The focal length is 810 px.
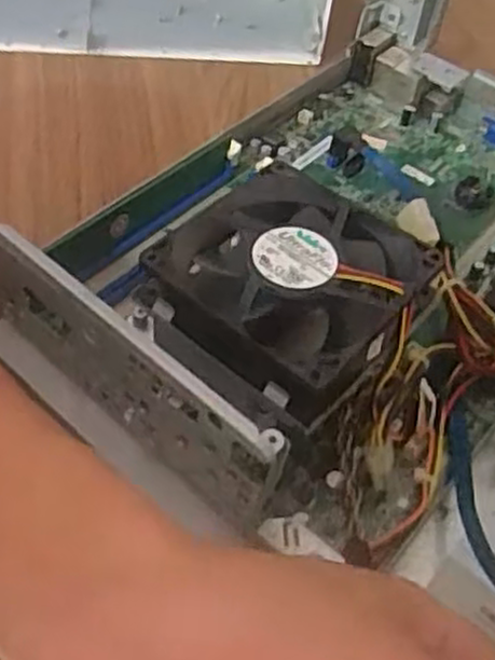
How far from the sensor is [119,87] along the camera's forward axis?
512 mm

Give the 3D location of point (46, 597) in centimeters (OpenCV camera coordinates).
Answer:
(-5.2, 6.7, 22.2)

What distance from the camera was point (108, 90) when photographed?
1.674ft

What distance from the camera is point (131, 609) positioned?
8.45 inches

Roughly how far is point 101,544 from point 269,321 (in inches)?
4.83

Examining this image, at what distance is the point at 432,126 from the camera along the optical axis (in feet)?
1.652

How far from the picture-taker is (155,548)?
221 millimetres

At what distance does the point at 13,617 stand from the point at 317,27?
44.2 centimetres

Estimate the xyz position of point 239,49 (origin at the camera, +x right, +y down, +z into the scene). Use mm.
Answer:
(-5, -200, 553)

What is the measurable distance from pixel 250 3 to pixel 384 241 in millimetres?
336

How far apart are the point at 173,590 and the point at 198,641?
1.3 centimetres

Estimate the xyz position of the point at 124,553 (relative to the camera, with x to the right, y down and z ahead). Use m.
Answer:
(-0.032, 0.055, 0.219)

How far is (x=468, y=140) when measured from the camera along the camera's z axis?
502 mm

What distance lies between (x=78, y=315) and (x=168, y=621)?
126mm

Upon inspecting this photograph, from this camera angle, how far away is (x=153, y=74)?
0.523 metres

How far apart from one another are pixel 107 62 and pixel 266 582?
40.3 cm

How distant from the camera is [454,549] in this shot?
34.6cm

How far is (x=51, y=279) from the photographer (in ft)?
1.000
